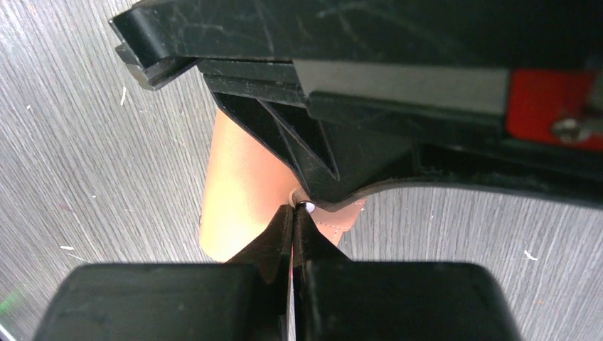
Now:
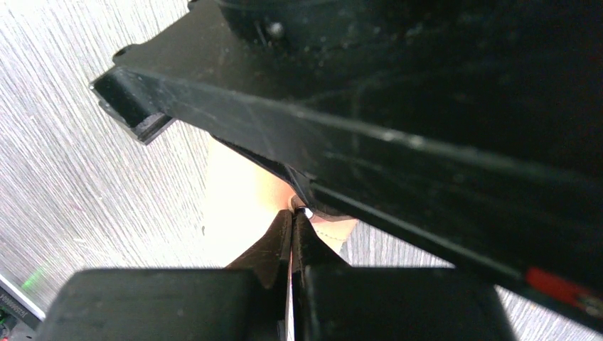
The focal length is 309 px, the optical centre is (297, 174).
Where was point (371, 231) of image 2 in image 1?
[375, 221]
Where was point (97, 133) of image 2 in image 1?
[96, 122]
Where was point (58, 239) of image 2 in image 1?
[43, 247]
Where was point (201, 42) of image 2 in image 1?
out of view
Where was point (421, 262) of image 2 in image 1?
[426, 255]
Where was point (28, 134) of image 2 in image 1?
[22, 126]
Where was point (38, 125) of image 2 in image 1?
[35, 115]
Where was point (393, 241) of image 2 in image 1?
[398, 230]
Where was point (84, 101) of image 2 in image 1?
[85, 87]
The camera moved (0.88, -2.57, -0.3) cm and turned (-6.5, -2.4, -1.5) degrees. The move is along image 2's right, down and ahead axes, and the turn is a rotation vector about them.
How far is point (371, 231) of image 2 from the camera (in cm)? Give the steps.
Match in image 1: (375, 221)
Lens distortion: small
Corrected for the turn = (375, 221) rotated by (6.5, 2.4, 1.5) degrees = (387, 188)
Shift in y = 188 - 231 = -43 px
Pixels from centre = 188 - 174 = 14 px
Depth = (focal length * move down - pixels from centre * move ahead) / shift = (309 * (-2.57) - 14 * (-0.3)) / (-43) = (-794.13 - (-4.2)) / (-43) = -789.93 / (-43) = 18.4 cm
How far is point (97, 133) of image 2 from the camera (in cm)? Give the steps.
Match in image 1: (96, 122)
Lens distortion: small
Corrected for the turn = (96, 122) rotated by (6.5, 2.4, 1.5) degrees = (111, 82)
Shift in y = 82 - 133 = -51 px
Pixels from centre = 82 - 174 = -92 px
Depth = (focal length * move down - pixels from centre * move ahead) / shift = (309 * (-2.57) - (-92) * (-0.3)) / (-51) = (-794.13 - 27.6) / (-51) = -821.73 / (-51) = 16.1 cm
